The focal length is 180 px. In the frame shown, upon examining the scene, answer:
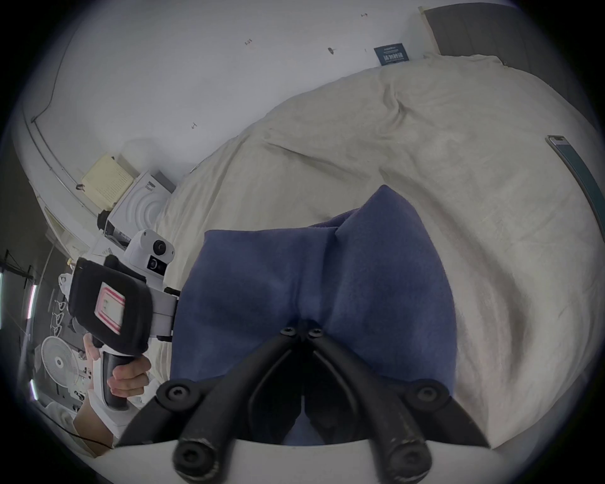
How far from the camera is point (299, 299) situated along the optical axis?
4.94 inches

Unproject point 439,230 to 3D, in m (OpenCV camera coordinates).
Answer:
(0.098, -0.008, 0.105)

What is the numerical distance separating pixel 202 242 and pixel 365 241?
270 millimetres

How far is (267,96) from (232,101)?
0.718 ft

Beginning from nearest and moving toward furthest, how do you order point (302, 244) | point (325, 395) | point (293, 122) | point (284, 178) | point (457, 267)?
point (325, 395)
point (457, 267)
point (302, 244)
point (284, 178)
point (293, 122)

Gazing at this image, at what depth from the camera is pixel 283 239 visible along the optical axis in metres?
0.145

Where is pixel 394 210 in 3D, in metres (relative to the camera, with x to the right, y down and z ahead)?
(0.066, -0.023, 0.116)

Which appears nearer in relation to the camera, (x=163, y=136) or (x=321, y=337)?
(x=321, y=337)

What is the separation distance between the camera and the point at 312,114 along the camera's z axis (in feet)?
1.180

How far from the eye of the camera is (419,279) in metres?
0.092

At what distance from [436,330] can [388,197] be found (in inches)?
3.85

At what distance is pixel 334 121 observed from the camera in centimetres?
27.5

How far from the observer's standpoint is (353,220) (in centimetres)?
12.9

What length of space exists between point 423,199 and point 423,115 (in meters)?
0.168

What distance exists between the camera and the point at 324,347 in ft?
0.244

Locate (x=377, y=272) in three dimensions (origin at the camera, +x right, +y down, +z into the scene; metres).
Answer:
(0.047, 0.019, 0.106)

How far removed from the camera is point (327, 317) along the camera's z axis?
111 millimetres

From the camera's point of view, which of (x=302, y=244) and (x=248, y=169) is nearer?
(x=302, y=244)

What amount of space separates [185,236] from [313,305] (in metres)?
0.353

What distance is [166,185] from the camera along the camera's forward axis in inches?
51.62

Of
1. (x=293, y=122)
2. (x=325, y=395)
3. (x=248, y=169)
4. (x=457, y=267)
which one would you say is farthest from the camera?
(x=293, y=122)

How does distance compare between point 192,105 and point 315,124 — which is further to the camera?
point 192,105
